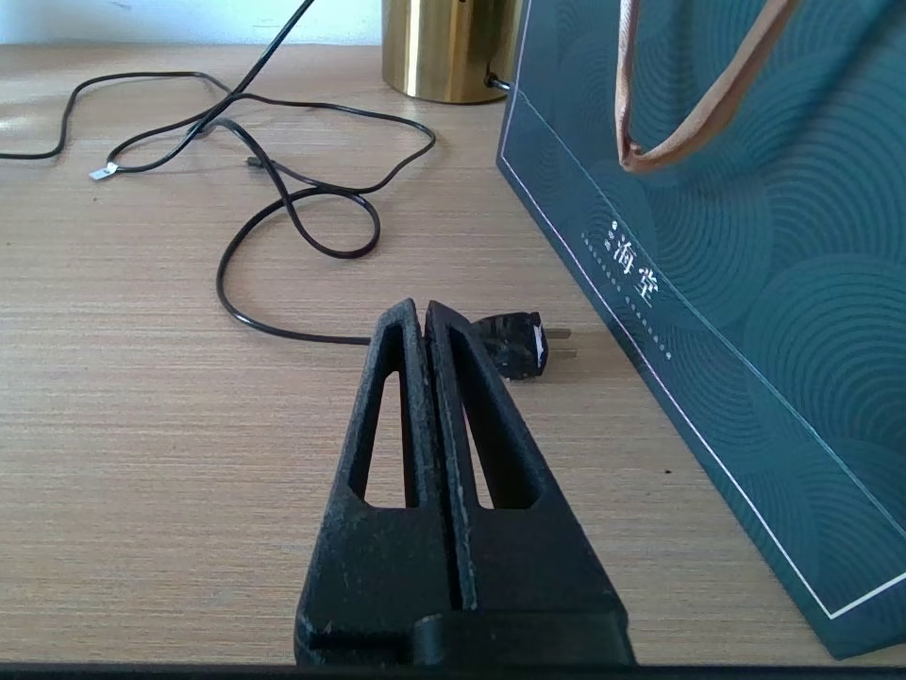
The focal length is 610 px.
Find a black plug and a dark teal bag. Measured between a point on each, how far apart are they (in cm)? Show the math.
Black plug: at (514, 344), depth ≈ 28.5 cm
Dark teal bag: at (764, 284), depth ≈ 20.9 cm
Offset across the image ≈ 7.2 cm
Depth offset = 28.5 - 20.9 = 7.6 cm
Straight-line distance = sqrt(offset across the image^2 + depth offset^2) = sqrt(7.2^2 + 7.6^2) = 10.5 cm
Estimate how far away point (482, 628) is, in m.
0.063
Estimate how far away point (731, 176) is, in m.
0.213
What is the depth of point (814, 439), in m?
0.201
